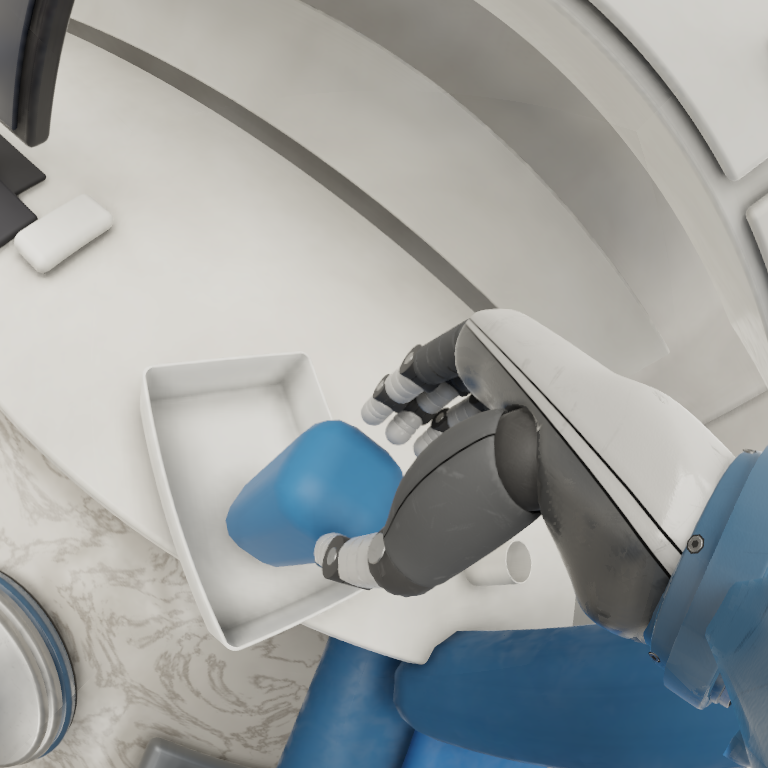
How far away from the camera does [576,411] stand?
0.086 meters

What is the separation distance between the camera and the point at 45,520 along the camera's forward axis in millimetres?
775

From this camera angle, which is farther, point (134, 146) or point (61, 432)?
point (134, 146)

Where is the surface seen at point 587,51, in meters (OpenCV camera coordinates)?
(0.225, -0.368, 0.251)

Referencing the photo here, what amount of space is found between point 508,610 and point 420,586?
57.9cm

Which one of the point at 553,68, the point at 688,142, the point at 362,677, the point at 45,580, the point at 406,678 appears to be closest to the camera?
the point at 688,142

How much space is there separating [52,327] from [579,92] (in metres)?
1.122

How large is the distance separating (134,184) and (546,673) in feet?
3.018

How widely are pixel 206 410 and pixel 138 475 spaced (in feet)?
0.386

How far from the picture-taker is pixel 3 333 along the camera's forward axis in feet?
0.927

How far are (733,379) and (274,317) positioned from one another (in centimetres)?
151.6

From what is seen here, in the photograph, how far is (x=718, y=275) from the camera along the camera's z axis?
48.5 cm

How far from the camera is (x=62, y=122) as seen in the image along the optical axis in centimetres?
42.2

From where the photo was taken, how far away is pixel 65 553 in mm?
775

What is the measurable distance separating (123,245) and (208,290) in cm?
15.9

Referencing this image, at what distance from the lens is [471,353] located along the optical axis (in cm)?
14.5

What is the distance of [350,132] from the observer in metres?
0.682

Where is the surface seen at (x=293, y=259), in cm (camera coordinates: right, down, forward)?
(-16.3, -22.4, 63.4)

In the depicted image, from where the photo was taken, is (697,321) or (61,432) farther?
(697,321)

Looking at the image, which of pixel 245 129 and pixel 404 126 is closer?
pixel 404 126

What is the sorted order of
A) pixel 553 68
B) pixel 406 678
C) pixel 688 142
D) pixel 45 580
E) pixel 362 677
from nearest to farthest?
pixel 688 142 → pixel 406 678 → pixel 362 677 → pixel 553 68 → pixel 45 580

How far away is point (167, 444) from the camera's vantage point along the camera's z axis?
0.373 m

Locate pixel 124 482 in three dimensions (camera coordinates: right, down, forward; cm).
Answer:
(-28.1, 10.7, 32.7)
